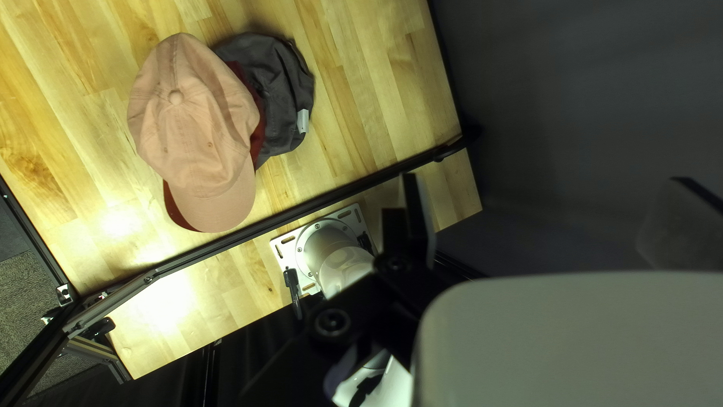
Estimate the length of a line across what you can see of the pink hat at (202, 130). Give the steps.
Real size ≈ 16.6 cm
Edges: (152, 166), (251, 96)
Size in the image = √((251 − 152)² + (166 − 96)²) = 121 px
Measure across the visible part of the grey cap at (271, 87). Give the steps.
Real size ≈ 18.7 cm
Edges: (251, 32), (294, 148)
Size in the image = √((294 − 251)² + (148 − 32)²) = 124 px
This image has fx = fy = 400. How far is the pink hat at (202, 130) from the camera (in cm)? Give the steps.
Distance = focal length × real size ÷ size in the image = 400 × 16.6 ÷ 121 = 54.9 cm
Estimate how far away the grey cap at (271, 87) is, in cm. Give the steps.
Distance = focal length × real size ÷ size in the image = 400 × 18.7 ÷ 124 = 60.3 cm
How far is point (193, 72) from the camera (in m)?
0.515
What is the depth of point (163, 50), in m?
0.523
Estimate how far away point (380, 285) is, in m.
0.100
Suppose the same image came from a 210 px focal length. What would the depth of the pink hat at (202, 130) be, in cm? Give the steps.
Distance = focal length × real size ÷ size in the image = 210 × 16.6 ÷ 121 = 28.8 cm
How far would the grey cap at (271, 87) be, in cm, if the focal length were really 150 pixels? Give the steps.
Distance = focal length × real size ÷ size in the image = 150 × 18.7 ÷ 124 = 22.6 cm
